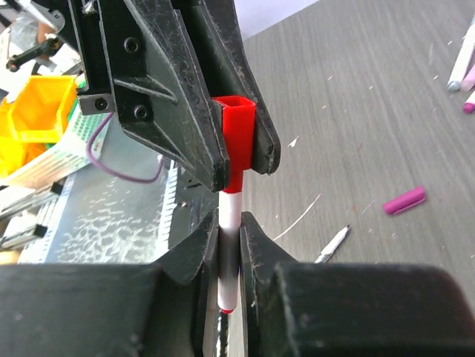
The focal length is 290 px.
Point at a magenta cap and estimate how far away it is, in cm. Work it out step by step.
Location: (414, 197)
Edge pixels: (386, 211), (424, 192)
Apparent size = √((424 - 386)² + (211 - 192)²) = 42 px
Physical size ≈ 4.1 cm
Depth = focal length · physical size / apparent size = 290 · 4.1 / 42 = 28.3 cm
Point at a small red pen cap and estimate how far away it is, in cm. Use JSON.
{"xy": [238, 108], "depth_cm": 9.5}
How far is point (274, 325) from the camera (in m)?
0.04
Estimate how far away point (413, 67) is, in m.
0.38
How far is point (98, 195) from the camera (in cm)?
63.6
